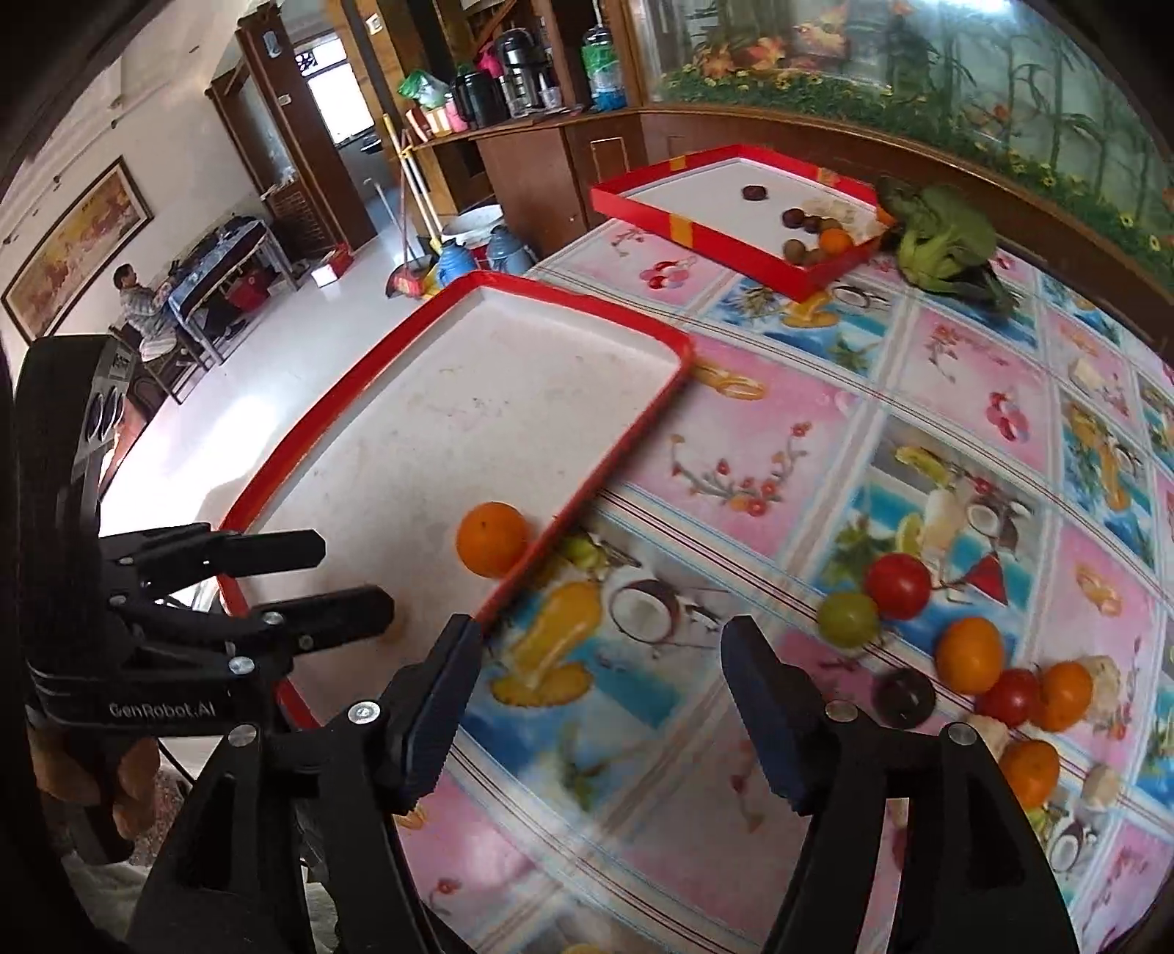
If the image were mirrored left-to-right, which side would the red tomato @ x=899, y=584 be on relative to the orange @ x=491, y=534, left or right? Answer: left
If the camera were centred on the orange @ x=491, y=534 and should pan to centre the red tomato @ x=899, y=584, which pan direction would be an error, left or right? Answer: left
